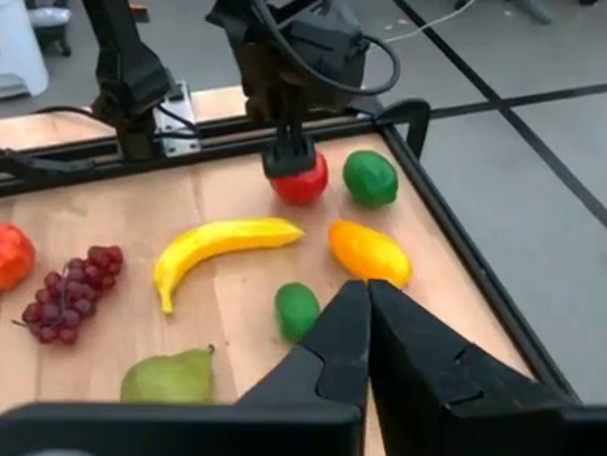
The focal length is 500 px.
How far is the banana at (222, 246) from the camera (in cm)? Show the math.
Actual size ≈ 15.6 cm
Edges: (156, 285), (271, 218)
Size in pixels = sqrt((271 - 156)^2 + (285 - 218)^2) = 133 px
Depth = focal length * actual size / size in pixels = 500 * 15.6 / 133 = 58.6 cm
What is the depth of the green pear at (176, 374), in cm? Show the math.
Actual size ≈ 7.5 cm
Edges: (128, 373), (212, 375)
Size in pixels = sqrt((212 - 128)^2 + (375 - 373)^2) = 84 px
Depth = focal length * actual size / size in pixels = 500 * 7.5 / 84 = 44.6 cm
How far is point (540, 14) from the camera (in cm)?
296.4
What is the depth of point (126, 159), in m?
0.709
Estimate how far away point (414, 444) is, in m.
0.070
